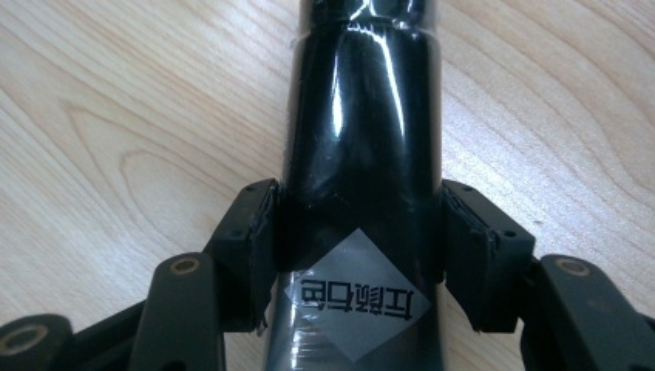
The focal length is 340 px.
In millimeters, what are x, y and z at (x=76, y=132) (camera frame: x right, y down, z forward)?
(-92, -19, 123)

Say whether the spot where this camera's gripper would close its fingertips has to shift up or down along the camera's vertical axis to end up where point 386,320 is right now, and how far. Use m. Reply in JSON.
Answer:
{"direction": "down", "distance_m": 0.024}

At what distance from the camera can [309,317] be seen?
0.252ft

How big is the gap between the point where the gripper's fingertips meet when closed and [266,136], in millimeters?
38

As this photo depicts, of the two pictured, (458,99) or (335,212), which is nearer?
(335,212)

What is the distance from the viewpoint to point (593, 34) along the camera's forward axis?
10.9 cm

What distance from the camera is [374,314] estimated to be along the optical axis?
76 millimetres

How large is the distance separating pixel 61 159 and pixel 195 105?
0.179ft

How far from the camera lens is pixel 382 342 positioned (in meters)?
0.08

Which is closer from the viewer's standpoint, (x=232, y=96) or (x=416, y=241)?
(x=416, y=241)

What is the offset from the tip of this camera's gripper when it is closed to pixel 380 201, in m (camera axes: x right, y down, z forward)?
(0.003, -0.003, -0.036)

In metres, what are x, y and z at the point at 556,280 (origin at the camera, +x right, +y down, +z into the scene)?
(0.042, 0.017, 0.060)

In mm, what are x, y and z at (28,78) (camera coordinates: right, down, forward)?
(-112, -40, 125)

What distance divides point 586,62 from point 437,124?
2.68 inches

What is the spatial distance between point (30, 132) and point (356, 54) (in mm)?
127

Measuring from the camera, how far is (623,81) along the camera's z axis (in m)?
0.11

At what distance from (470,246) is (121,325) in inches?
2.83

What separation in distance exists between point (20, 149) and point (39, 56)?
3.5 centimetres

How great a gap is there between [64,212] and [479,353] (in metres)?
0.15

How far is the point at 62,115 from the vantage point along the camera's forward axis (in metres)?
0.12

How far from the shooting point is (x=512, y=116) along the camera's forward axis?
110 millimetres

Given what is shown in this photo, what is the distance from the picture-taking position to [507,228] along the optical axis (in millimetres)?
70

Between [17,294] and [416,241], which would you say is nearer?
[416,241]

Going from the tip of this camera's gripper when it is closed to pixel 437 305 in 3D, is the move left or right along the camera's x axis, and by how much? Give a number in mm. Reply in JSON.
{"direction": "right", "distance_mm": 17}

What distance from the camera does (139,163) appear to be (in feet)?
0.39
